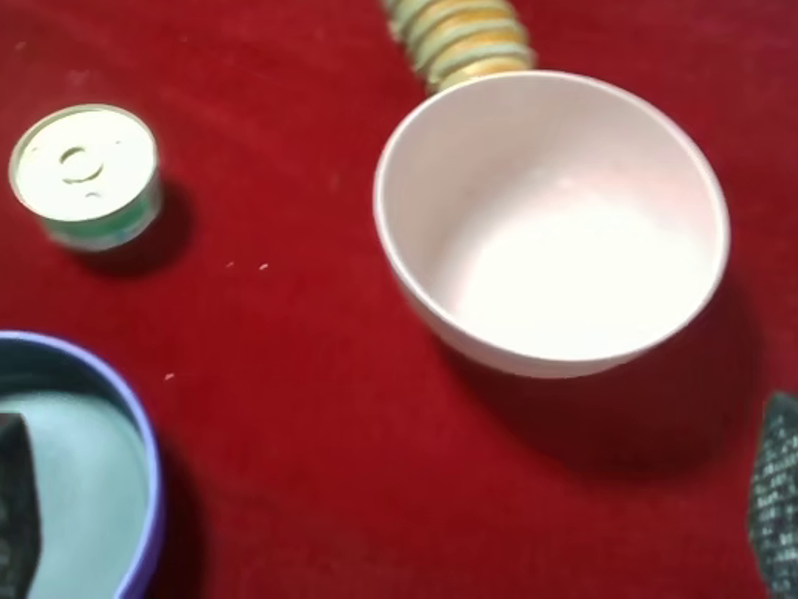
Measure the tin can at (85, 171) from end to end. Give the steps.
Actual size ≈ 7.2 cm
Edges: (65, 109), (111, 247)
Size in pixels = sqrt((111 - 65)^2 + (247 - 109)^2) = 145 px
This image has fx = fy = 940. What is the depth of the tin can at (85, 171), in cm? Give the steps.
Depth = focal length * actual size / size in pixels = 940 * 7.2 / 145 = 46.7 cm
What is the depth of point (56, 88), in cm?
50.8
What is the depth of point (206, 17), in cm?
53.9
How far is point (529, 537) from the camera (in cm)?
39.3
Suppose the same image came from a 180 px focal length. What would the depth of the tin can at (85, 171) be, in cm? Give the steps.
Depth = focal length * actual size / size in pixels = 180 * 7.2 / 145 = 8.9 cm
